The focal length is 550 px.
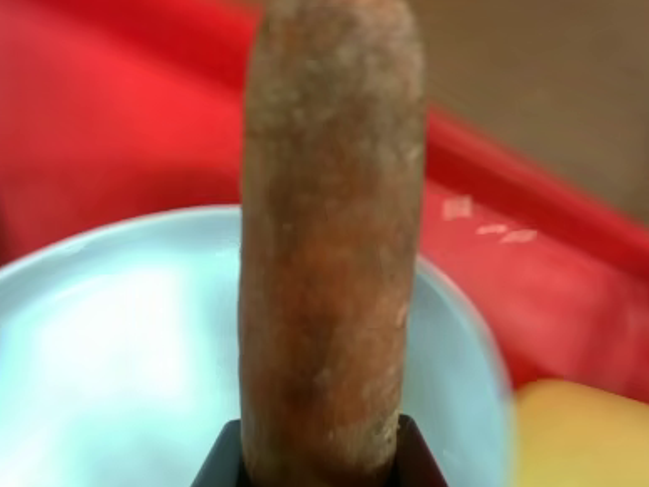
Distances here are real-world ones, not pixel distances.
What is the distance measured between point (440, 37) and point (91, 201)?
4.25 inches

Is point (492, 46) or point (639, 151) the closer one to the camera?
point (492, 46)

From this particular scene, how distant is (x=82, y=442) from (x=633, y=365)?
217 millimetres

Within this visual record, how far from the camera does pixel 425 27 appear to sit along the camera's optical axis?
158mm

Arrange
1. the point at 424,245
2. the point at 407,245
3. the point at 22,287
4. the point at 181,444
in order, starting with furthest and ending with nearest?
1. the point at 424,245
2. the point at 181,444
3. the point at 22,287
4. the point at 407,245

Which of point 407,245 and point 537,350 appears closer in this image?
point 407,245

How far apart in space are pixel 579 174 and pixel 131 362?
16.5 cm

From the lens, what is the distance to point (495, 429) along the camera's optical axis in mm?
166

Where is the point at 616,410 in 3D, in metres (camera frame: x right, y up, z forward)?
(0.092, -0.053, 0.169)

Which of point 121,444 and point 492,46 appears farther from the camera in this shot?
point 492,46

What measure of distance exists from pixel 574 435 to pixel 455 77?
0.12 meters

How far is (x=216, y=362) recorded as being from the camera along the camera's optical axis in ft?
0.44

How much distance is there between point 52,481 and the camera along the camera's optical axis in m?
0.12

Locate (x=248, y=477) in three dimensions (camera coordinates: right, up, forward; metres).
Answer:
(-0.011, -0.034, 0.077)

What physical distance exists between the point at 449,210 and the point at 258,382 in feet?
0.38

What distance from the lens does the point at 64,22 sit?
11.2cm

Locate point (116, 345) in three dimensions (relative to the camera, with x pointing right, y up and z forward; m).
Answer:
(-0.047, -0.023, 0.123)

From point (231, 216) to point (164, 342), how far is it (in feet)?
0.12

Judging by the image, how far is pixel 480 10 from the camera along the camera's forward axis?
6.53 inches

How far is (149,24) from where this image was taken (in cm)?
11.5

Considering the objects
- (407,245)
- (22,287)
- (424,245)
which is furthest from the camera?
(424,245)

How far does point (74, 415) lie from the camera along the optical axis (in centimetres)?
12.1

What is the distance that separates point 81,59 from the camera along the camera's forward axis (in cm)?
11.6
